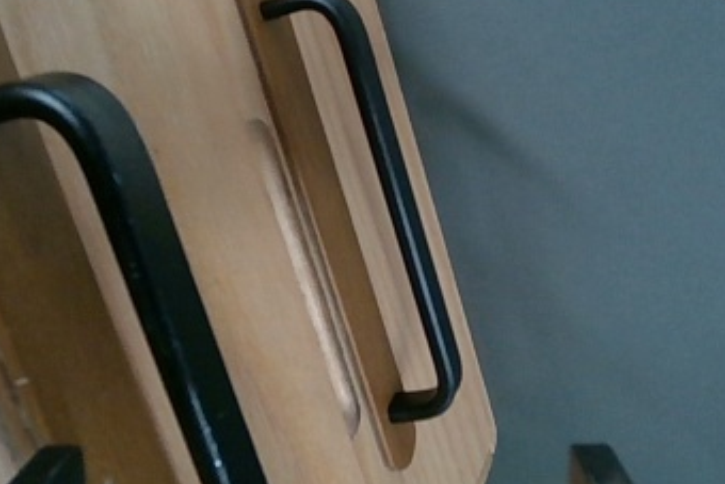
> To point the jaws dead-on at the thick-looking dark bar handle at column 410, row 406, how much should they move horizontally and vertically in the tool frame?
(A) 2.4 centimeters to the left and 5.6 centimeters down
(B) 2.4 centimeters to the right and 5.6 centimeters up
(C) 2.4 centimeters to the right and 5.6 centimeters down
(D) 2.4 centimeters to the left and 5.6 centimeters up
C
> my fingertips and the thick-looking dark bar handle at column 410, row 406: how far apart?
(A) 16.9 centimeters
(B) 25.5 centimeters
A
